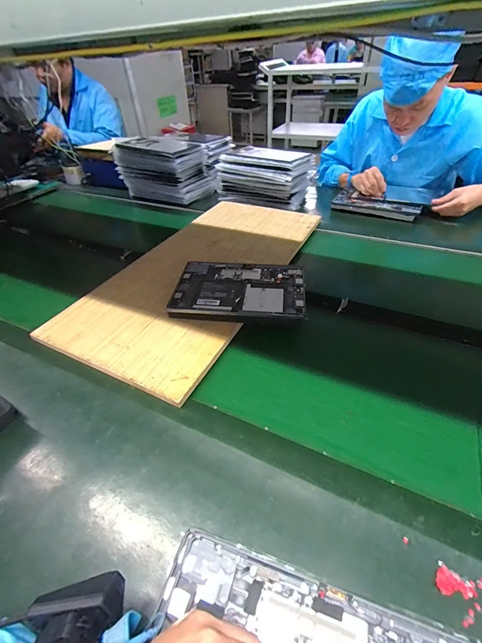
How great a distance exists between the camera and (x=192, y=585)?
0.28 meters

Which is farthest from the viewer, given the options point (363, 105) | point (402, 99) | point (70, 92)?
point (70, 92)

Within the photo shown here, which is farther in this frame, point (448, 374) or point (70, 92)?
point (70, 92)

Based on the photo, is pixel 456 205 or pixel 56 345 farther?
pixel 456 205

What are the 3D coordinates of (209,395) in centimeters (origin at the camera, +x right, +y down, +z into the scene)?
(-4.8, 11.4, 47.7)

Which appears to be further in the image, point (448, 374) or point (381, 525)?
point (448, 374)

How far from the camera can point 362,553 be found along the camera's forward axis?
1.064 feet

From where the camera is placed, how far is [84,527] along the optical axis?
36.1 cm

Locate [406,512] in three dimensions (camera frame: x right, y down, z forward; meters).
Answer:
(0.186, 0.213, 0.345)

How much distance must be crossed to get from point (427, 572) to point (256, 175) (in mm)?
986

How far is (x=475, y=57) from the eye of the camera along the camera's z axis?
5.855 ft

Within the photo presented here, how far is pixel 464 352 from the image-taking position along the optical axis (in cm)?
55.1

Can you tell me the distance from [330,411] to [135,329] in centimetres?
36.9

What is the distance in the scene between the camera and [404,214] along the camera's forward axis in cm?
90.0

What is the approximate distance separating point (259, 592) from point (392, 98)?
1.04m

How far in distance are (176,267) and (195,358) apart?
29.6cm

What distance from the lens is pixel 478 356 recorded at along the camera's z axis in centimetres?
54.2

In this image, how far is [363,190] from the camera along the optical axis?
0.99 meters

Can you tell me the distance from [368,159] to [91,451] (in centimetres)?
118.9

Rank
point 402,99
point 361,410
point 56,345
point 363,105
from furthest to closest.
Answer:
point 363,105 → point 402,99 → point 56,345 → point 361,410

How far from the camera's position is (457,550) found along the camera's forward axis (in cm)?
31.8

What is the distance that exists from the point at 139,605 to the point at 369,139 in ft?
4.25

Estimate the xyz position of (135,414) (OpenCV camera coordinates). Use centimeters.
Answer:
(-15.7, 13.8, 45.9)
